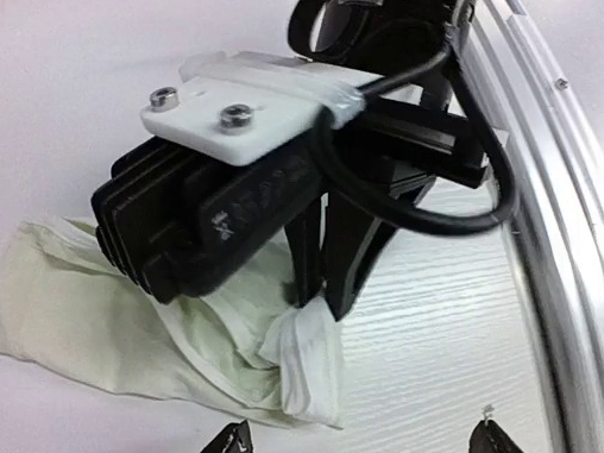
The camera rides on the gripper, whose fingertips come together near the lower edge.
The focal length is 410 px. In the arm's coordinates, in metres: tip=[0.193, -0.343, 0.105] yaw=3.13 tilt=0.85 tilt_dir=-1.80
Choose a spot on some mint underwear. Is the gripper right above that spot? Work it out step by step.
Mint underwear: pixel (136, 328)
Going straight down, the gripper lands at: (321, 423)
Gap right in the image ~ -0.091 m
Gap up in the image ~ 0.038 m
Image right, in the arm's axes = (cos(yaw), sin(yaw)) = (cos(3.13), sin(3.13)) = (-1.000, 0.012)
Image up, in the arm's axes = (-sin(yaw), cos(yaw)) = (-0.012, -1.000)
Move = gap right * image right + gap up * image up = -0.091 * (-1.000, 0.012) + 0.038 * (-0.012, -1.000) = (0.091, -0.039) m
New position = tip + move = (0.193, -0.343) + (0.091, -0.039) = (0.284, -0.382) m
Length of the move = sqrt(0.091**2 + (-0.039)**2) = 0.099 m
Lined up (within 0.02 m)? 0.099 >= 0.02, so no
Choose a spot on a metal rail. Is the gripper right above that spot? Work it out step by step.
Metal rail: pixel (587, 266)
Going straight down, the gripper lands at: (321, 423)
Gap right in the image ~ 0.177 m
Gap up in the image ~ 0.086 m
Image right, in the arm's axes = (cos(yaw), sin(yaw)) = (cos(3.13), sin(3.13)) = (-1.000, 0.012)
Image up, in the arm's axes = (-sin(yaw), cos(yaw)) = (-0.012, -1.000)
Move = gap right * image right + gap up * image up = 0.177 * (-1.000, 0.012) + 0.086 * (-0.012, -1.000) = (-0.178, -0.084) m
New position = tip + move = (0.193, -0.343) + (-0.178, -0.084) = (0.015, -0.427) m
Length of the move = sqrt((-0.178)**2 + (-0.084)**2) = 0.197 m
Lined up (within 0.02 m)? 0.197 >= 0.02, so no
